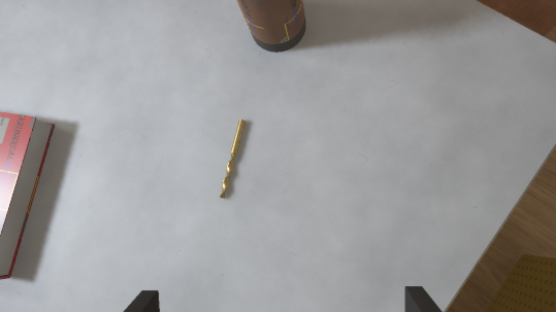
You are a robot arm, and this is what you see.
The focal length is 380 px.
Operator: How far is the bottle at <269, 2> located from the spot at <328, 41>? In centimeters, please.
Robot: That's roughly 8.2 cm.
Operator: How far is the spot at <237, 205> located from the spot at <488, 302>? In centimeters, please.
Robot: That's roughly 91.3 cm.
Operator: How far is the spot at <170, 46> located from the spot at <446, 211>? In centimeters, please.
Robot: That's roughly 26.4 cm.
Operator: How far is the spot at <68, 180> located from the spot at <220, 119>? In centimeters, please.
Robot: That's roughly 13.9 cm.
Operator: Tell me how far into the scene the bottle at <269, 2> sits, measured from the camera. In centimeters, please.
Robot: That's 25.2 cm.
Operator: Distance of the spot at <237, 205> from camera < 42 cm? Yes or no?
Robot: Yes
